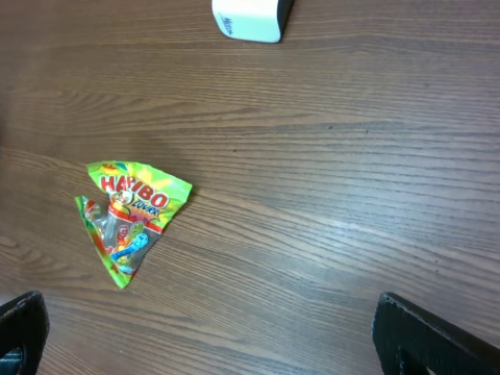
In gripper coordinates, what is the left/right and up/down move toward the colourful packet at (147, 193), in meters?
The gripper should go 0.083m left and 0.123m down.
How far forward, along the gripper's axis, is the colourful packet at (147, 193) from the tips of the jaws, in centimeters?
33.0cm.
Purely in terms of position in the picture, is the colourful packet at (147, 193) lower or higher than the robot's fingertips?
In the picture, the colourful packet at (147, 193) appears higher than the robot's fingertips.
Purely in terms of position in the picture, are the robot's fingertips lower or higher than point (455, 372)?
In the picture, the robot's fingertips appear higher than point (455, 372).
